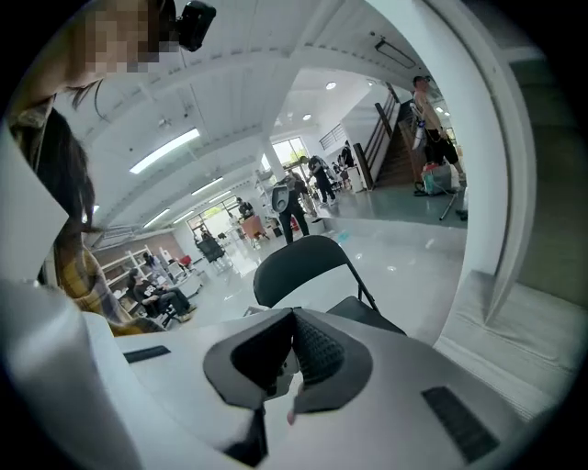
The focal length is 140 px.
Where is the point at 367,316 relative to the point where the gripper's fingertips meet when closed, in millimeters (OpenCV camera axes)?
(342, 303, 438)

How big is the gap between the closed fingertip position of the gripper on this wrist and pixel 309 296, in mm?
1517

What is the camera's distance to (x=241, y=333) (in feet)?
0.21

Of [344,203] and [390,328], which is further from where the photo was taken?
[344,203]

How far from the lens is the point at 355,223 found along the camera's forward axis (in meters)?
2.14

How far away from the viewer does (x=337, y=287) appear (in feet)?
4.68

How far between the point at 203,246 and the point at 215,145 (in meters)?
2.40

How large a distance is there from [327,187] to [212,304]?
362.0 centimetres

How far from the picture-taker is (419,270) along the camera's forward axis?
1.05 m

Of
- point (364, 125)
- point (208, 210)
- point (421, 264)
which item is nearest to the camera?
point (421, 264)

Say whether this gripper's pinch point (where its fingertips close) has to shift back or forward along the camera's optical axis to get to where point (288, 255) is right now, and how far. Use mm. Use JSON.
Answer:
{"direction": "forward", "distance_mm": 514}

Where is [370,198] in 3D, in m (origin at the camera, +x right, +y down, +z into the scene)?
(1.629, -0.854, 2.703)

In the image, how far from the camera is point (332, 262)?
0.62m

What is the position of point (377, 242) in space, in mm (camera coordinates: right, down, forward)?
(1160, 60, 1789)

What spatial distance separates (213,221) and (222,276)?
2294 mm

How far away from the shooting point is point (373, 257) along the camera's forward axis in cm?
157.2

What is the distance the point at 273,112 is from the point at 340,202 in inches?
101.25

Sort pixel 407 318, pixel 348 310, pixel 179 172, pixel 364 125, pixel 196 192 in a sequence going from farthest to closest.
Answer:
pixel 196 192 → pixel 364 125 → pixel 179 172 → pixel 407 318 → pixel 348 310

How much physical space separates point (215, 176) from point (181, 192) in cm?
116.6

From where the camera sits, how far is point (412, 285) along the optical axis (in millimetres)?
987

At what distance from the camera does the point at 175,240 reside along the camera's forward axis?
13.736 ft

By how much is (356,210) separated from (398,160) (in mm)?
2431

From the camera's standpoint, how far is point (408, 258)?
4.120ft

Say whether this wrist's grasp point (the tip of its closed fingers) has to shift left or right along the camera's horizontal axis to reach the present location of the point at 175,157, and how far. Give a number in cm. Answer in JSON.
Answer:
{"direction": "left", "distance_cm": 250.3}

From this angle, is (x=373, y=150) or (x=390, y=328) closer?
(x=390, y=328)

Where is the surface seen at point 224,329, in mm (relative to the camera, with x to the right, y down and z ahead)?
(-41, 53, 67)

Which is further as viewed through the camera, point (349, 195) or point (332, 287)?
point (349, 195)
